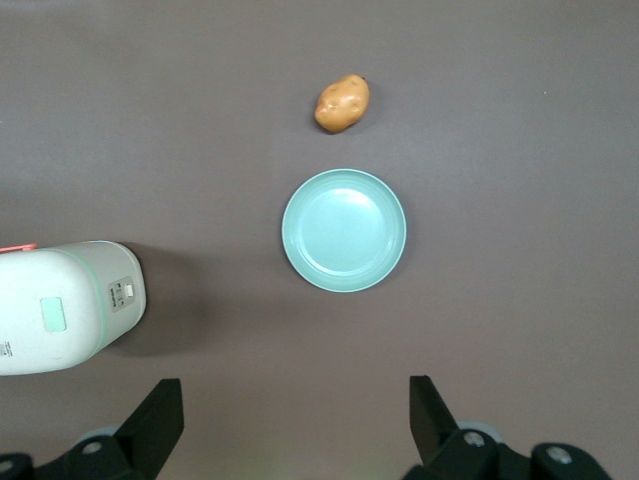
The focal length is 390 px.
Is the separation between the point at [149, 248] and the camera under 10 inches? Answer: No.
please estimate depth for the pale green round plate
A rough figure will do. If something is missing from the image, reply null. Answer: 25 inches.
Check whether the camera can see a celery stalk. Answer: No.
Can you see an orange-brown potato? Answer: Yes.
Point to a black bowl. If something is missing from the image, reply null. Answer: null
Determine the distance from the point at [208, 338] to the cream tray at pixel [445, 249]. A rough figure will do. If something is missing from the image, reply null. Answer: null
